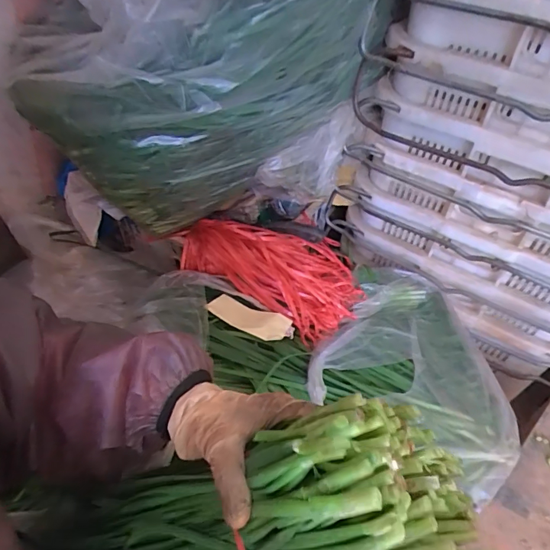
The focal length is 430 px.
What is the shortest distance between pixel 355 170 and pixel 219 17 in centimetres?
36.9

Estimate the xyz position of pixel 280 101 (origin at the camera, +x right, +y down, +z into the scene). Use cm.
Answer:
(0.7, -22.3, 55.9)

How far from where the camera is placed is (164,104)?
0.49 metres

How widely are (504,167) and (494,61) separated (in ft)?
0.46

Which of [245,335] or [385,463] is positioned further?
[245,335]

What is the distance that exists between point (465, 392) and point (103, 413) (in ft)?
1.67

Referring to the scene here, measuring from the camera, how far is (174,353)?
1.086ft

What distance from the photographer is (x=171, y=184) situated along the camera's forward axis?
2.003 feet

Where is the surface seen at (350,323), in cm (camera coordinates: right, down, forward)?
(11.4, 7.3, 65.9)

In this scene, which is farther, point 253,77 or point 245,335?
point 245,335

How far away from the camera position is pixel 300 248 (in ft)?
2.35

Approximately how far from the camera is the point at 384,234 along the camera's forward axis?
0.78 meters

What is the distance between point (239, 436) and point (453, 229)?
536mm

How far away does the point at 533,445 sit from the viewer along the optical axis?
594mm

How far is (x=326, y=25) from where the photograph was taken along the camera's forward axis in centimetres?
51.2

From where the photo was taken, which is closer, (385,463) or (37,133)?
(385,463)

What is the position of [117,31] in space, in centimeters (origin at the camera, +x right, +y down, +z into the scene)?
(-18.0, -27.8, 49.5)

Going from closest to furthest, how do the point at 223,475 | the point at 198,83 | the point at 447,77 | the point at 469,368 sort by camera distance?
the point at 223,475 → the point at 198,83 → the point at 447,77 → the point at 469,368

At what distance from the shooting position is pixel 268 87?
1.699 ft

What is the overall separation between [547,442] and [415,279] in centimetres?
30.2

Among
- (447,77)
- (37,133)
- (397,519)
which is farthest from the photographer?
(37,133)

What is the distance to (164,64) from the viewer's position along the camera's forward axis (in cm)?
48.3

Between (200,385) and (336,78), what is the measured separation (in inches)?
17.69
